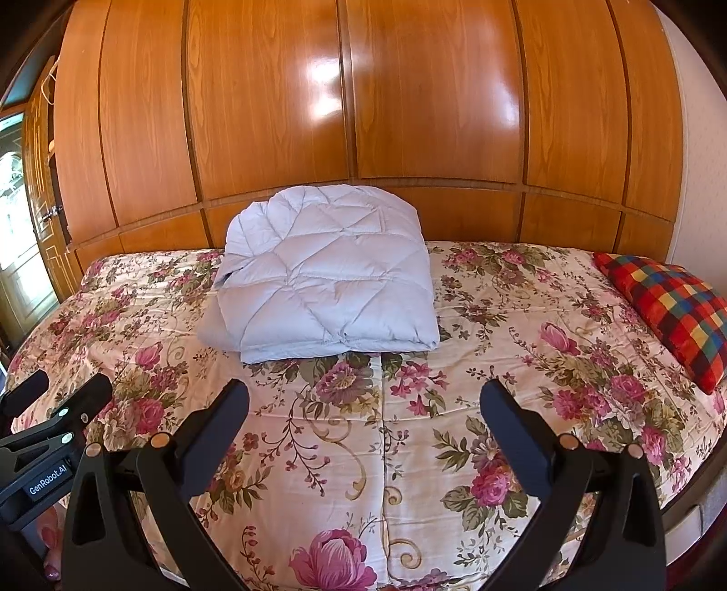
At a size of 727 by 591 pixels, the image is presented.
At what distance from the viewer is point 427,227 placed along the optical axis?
0.638m

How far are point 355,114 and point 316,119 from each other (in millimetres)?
85

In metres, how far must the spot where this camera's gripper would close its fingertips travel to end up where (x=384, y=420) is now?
0.140

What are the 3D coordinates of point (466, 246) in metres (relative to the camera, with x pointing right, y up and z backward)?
(0.230, 0.127, -0.569)

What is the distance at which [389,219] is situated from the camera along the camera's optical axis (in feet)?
1.282

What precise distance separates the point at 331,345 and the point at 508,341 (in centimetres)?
22.2

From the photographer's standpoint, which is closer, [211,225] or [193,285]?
[193,285]

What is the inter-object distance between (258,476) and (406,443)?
0.441ft

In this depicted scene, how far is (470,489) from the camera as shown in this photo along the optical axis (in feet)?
0.588

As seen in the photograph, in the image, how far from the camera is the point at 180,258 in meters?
0.639

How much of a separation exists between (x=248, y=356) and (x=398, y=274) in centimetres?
20.0

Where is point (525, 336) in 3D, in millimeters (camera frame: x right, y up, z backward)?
(220, -42, -327)

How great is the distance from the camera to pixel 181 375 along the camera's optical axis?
0.311 m

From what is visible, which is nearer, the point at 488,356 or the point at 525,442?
the point at 525,442

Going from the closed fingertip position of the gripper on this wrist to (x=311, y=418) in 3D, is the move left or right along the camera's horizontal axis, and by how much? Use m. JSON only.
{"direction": "left", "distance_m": 0.048}

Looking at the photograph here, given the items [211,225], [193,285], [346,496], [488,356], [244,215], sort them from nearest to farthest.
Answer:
[346,496] → [488,356] → [244,215] → [193,285] → [211,225]

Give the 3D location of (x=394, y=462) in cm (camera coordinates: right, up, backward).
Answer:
(2.9, -13.3, -21.1)

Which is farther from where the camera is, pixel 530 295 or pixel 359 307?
pixel 530 295

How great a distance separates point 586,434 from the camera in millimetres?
190

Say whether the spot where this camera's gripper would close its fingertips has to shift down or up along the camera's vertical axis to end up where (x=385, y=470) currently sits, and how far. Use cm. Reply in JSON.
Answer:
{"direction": "down", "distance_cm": 10.1}

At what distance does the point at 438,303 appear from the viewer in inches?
15.83

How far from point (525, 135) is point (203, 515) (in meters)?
0.842

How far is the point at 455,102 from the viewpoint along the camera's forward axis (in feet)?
1.548

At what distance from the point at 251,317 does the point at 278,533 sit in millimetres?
213

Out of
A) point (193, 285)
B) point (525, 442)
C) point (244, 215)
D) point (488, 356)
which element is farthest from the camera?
point (193, 285)

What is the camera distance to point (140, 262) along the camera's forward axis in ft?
2.139

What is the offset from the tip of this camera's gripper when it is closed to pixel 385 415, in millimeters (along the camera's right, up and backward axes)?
(23, -69, -124)
